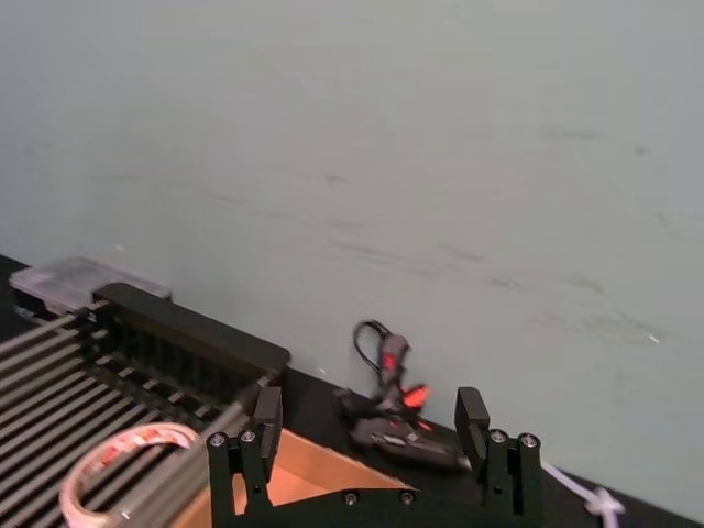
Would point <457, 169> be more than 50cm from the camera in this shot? no
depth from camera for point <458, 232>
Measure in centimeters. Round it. Point <458, 232> sits about 35cm away.
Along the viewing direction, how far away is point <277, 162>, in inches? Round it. Around 16in.
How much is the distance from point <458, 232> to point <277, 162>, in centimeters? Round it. 18cm
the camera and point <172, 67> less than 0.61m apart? yes
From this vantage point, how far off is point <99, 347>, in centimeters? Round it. Its depth is about 43cm.
